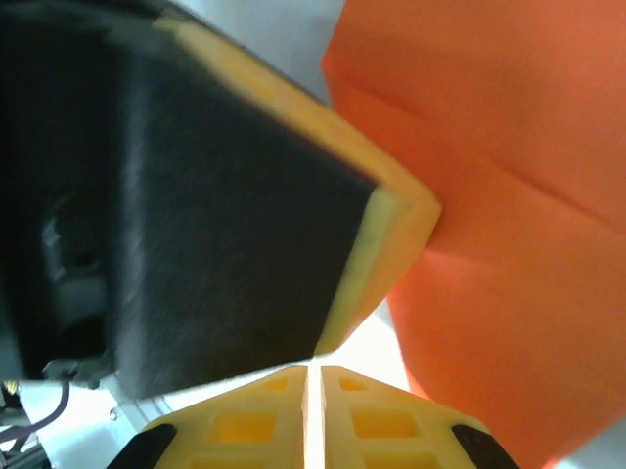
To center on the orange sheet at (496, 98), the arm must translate right.
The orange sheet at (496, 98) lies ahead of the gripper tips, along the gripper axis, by 0.01 metres.
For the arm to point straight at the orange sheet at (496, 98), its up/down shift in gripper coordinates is 0.06 metres up.
